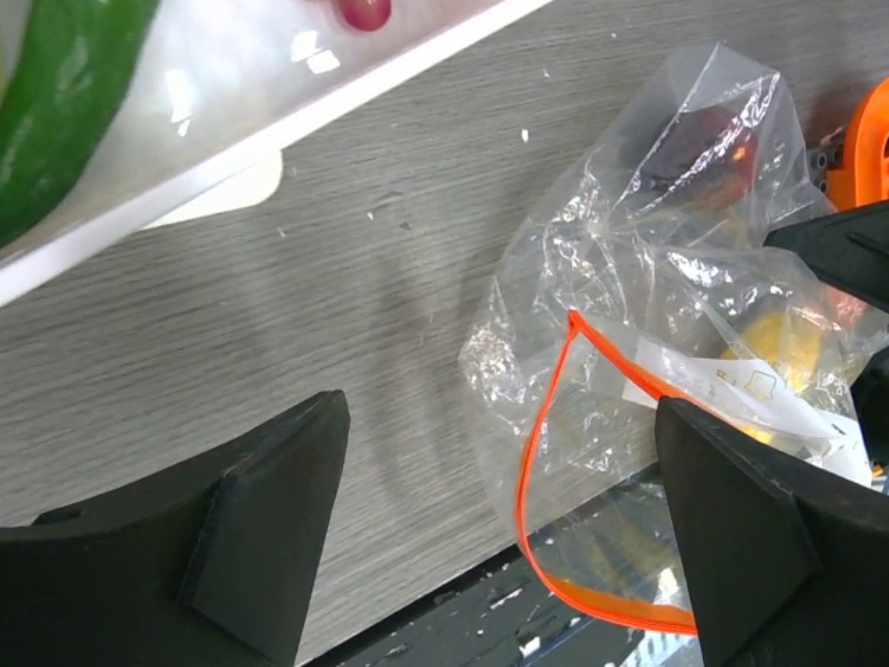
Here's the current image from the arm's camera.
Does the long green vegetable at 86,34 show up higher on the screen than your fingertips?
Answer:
Yes.
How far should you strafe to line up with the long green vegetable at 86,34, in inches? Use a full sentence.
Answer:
To be in line with the long green vegetable at 86,34, the fingertips should slide 4.2 inches left.
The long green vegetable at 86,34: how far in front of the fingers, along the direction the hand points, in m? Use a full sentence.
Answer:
To be level with the long green vegetable at 86,34, the gripper must still advance 0.077 meters.
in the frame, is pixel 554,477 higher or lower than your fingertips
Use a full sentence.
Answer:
In the frame, pixel 554,477 appears lower than the fingertips.
